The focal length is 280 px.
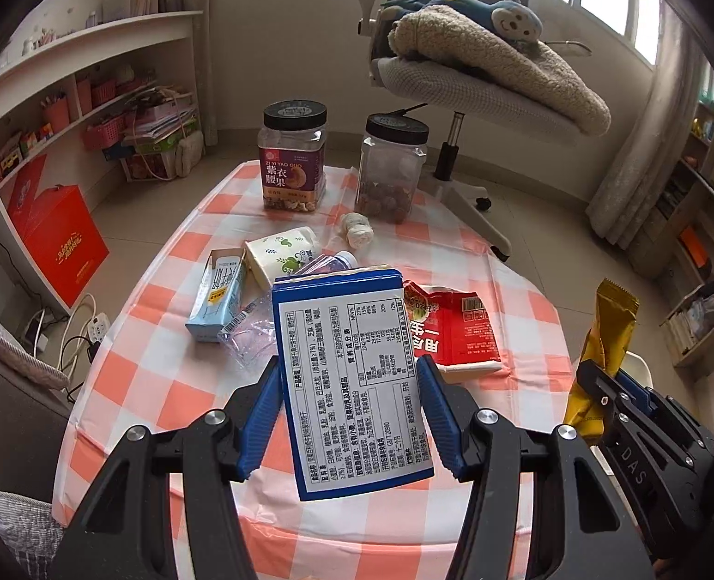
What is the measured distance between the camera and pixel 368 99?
1022mm

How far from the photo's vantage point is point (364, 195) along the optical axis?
0.44 m

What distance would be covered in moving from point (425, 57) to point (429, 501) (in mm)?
652

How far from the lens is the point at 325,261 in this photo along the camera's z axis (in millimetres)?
328

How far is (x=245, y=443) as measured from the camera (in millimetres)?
67

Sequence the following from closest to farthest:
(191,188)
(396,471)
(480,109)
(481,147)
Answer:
(396,471), (480,109), (191,188), (481,147)

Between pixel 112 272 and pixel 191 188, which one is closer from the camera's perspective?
pixel 112 272

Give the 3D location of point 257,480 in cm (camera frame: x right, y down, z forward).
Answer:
(-8.9, 17.2, 20.3)

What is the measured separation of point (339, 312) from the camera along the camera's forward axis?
0.379 feet

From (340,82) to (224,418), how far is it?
4.195ft

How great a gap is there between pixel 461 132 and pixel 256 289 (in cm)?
119.8

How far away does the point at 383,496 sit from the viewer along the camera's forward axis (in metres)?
0.21

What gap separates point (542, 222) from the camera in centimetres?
106.3

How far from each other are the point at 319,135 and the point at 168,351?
0.35 metres

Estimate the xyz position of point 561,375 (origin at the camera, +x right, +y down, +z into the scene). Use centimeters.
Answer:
(27.9, 11.6, 30.2)

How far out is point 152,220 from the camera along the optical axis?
818 millimetres

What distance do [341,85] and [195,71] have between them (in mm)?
666

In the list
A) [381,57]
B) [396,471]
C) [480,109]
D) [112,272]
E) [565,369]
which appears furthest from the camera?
[112,272]

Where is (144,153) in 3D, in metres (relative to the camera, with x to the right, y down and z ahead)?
(-0.895, -0.582, 0.849)

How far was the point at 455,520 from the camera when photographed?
0.631 feet

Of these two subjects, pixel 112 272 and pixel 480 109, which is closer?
pixel 480 109

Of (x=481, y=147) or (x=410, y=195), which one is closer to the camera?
(x=410, y=195)

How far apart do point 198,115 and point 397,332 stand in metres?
1.38
